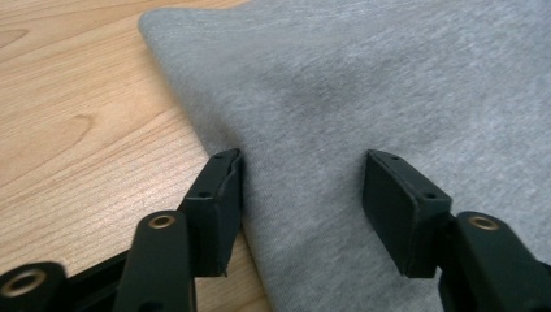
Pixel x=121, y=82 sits 12.9 centimetres from the camera.
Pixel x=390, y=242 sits 7.8 centimetres from the camera.
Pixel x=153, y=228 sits 6.3 centimetres from the camera.
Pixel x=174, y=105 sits 12.5 centimetres from the camera.
